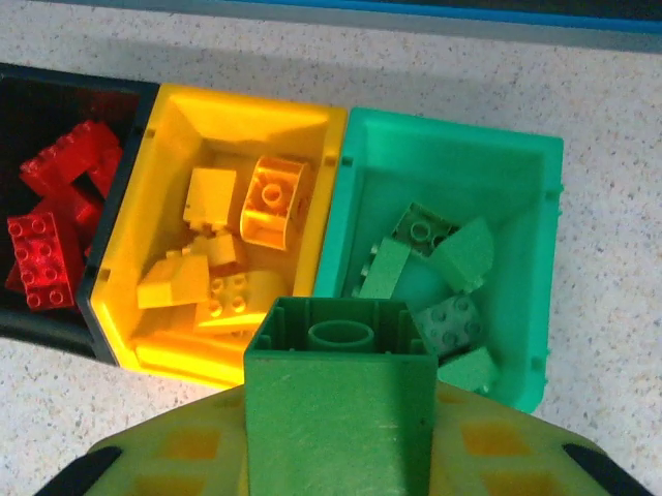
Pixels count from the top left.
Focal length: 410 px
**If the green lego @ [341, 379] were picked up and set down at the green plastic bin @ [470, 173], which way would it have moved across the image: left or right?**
right

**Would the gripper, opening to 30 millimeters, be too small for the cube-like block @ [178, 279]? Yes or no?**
Yes

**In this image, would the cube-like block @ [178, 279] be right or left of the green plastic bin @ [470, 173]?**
left

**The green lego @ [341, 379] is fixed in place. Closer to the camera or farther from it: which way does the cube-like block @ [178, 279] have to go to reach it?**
closer

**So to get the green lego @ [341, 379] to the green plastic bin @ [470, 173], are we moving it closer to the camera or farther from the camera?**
farther

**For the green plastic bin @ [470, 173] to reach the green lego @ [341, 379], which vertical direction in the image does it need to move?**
down

